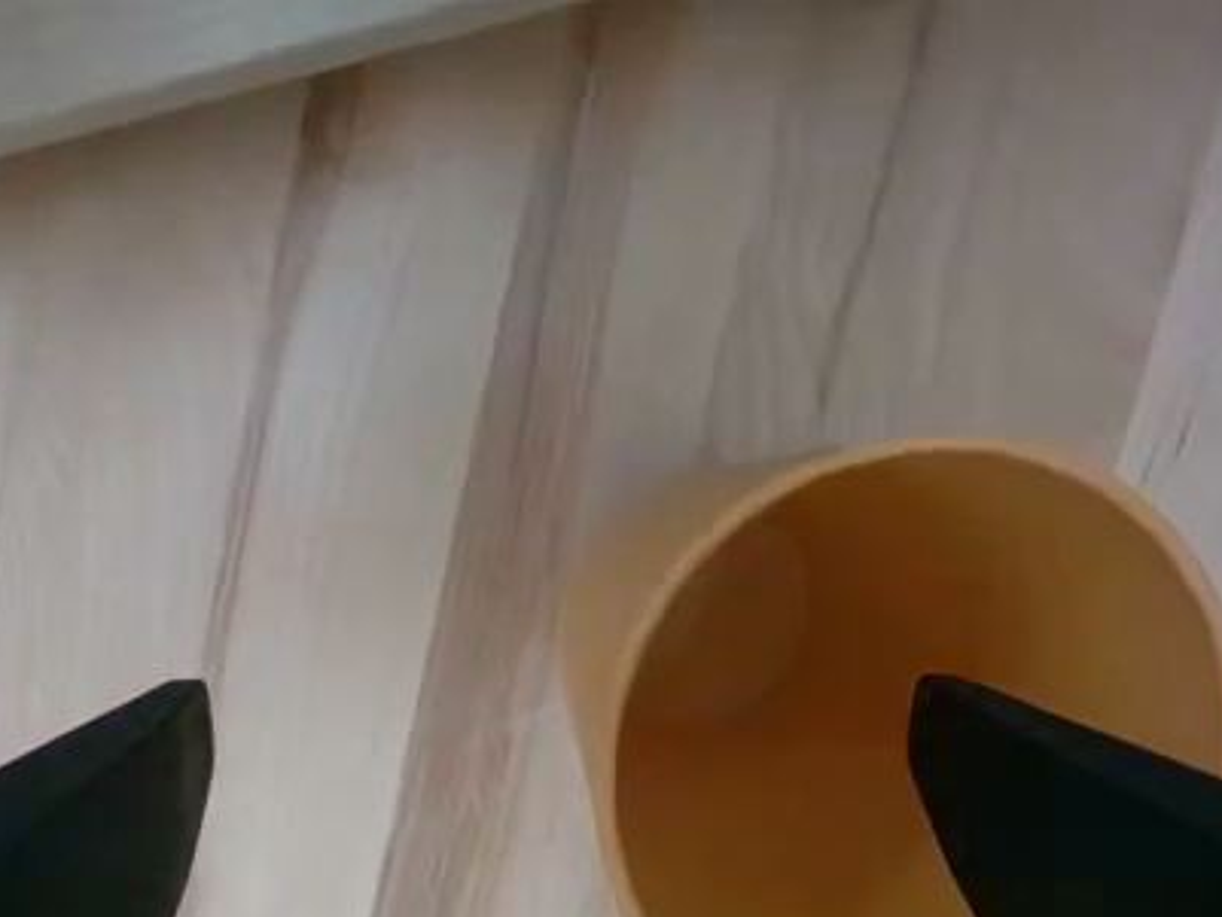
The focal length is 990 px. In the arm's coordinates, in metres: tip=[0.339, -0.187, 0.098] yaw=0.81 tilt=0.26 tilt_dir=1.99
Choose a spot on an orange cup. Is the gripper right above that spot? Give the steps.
Orange cup: at (790, 778)
Where the gripper would land: (479, 597)
Offset right in the picture ≈ 0.057 m
Offset up in the picture ≈ -0.030 m
Picture right, in the arm's axes = (cos(yaw), sin(yaw)) = (cos(0.81), sin(0.81)) = (0.689, 0.724)
Picture up, in the arm's axes = (-sin(yaw), cos(yaw)) = (-0.724, 0.689)
Move = offset right · picture right + offset up · picture up = 0.057 · (0.689, 0.724) + (-0.030) · (-0.724, 0.689) = (0.061, 0.021) m
Target = tip + move = (0.339, -0.187) + (0.061, 0.021) = (0.400, -0.166) m
Distance to move = √(0.061² + 0.021²) = 0.065 m
Lined up (within 0.02 m)? 0.065 ≥ 0.02, so no
